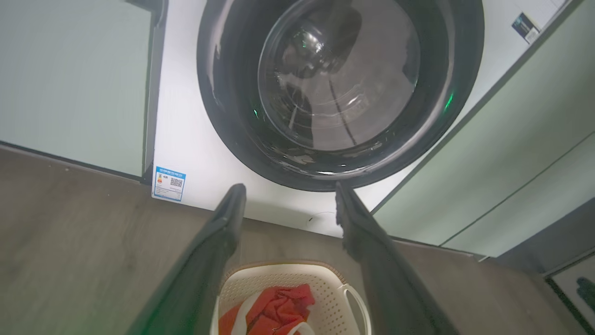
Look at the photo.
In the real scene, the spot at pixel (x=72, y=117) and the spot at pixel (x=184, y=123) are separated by 228 mm, point to point.
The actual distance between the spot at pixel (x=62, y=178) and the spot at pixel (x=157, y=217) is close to 257 mm.
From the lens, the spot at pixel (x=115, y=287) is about 450 mm away.
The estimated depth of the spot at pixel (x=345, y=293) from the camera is 492 mm.
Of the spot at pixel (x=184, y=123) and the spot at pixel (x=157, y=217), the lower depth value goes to the spot at pixel (x=184, y=123).
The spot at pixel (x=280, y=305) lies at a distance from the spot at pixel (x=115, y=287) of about 342 mm.
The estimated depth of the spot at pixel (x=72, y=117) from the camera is 438 mm.
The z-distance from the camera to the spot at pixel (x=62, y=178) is 557 mm.
